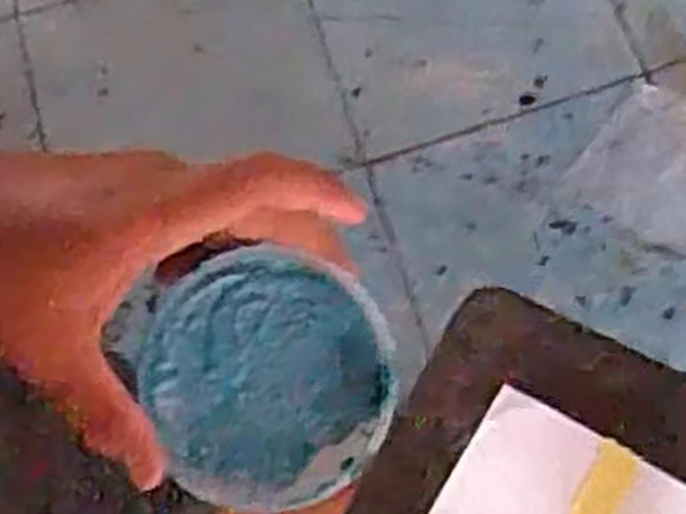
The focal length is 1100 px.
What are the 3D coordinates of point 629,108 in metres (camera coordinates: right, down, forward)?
(0.371, -0.192, 1.385)

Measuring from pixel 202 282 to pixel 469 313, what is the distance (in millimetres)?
196

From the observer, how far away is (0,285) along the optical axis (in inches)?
14.25

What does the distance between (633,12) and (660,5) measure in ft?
0.123

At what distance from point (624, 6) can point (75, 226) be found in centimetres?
121.0

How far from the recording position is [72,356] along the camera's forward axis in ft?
1.200

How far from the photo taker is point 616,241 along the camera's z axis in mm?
1323

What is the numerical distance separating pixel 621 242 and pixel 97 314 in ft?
3.420

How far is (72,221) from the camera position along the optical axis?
364 mm

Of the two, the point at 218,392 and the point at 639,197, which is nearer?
the point at 218,392

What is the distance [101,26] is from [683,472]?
1.303 meters

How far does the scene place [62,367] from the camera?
1.199 ft

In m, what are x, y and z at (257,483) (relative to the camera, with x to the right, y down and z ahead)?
(-0.029, 0.078, 0.395)

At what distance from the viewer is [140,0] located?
1.615 metres

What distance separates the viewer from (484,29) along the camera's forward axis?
1.485 meters

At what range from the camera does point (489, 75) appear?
1.470m

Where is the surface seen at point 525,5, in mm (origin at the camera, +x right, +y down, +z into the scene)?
(250, -346, 1472)

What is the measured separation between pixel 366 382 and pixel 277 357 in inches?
1.33

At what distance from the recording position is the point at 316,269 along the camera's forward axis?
412mm
